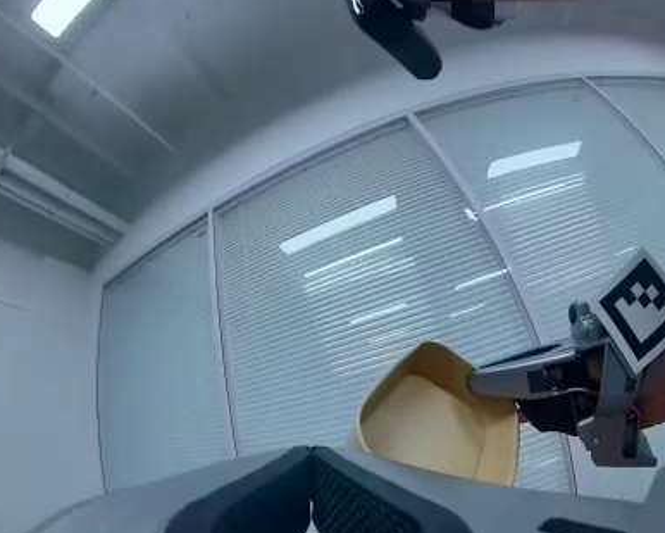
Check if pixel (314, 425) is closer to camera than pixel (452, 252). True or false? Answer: true
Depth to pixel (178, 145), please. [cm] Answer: 192.1 centimeters
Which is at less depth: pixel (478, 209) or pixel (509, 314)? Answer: pixel (509, 314)
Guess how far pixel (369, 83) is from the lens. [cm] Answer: 143.1 centimeters
